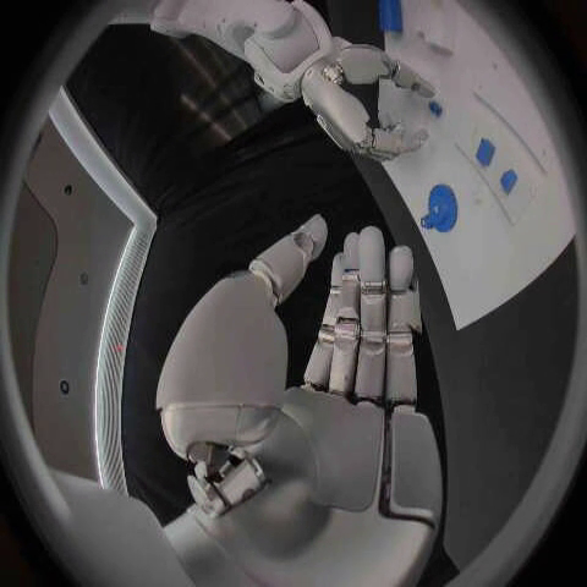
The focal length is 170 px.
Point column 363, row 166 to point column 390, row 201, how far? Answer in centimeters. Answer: 19.7 cm
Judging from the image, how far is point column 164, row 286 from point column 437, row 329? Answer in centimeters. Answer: 141.0 cm
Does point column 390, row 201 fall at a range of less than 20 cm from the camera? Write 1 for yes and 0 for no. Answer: 0
